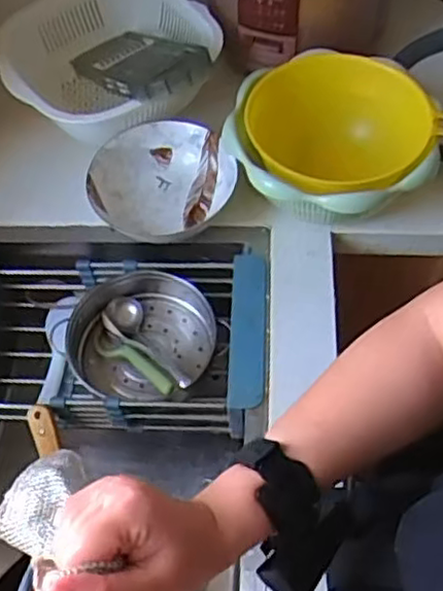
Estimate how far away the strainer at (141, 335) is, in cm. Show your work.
Endpoints: (65, 336), (217, 335)
Actual span ≈ 18.0 cm
Span in the image = √((217 - 65)² + (336 - 335)²) = 152 px
Focal length ≈ 680 px
Depth = focal length · actual span / span in the image = 680 · 18.0 / 152 = 80.5 cm
